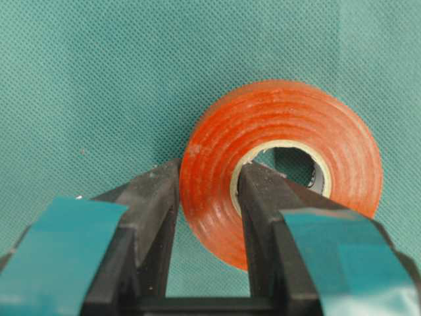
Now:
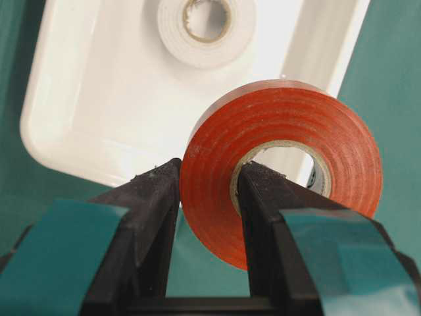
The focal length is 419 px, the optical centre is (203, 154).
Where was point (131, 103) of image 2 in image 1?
out of view
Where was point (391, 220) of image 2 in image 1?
[158, 114]
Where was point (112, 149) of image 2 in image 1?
out of view
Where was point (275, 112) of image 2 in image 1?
moved
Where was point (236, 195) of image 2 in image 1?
moved
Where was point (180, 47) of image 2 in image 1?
out of view
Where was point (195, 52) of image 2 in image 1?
out of view
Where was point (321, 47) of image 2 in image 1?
out of view
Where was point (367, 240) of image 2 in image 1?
on the gripper
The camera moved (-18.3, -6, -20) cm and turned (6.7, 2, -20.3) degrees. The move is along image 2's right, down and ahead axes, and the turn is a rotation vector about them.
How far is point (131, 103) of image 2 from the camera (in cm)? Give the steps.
In image 1: out of view, so can't triangulate
Estimated depth ≈ 35.3 cm
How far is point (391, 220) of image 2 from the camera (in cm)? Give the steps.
In image 1: (158, 114)
Lens distortion: small
With the camera's turn undone = (158, 114) rotated by (-6.7, -2, 20.3) degrees = (152, 146)
Parallax in x = 152 - 391 = -239 px
Pixels from centre = 152 - 203 = -51 px
Depth = (focal length · move right - pixels from centre · move ahead) / parallax = (419 · (-18.3) - (-51) · (-20)) / (-239) = (-7667.7 - 1020) / (-239) = -8687.7 / (-239) = 36.4 cm
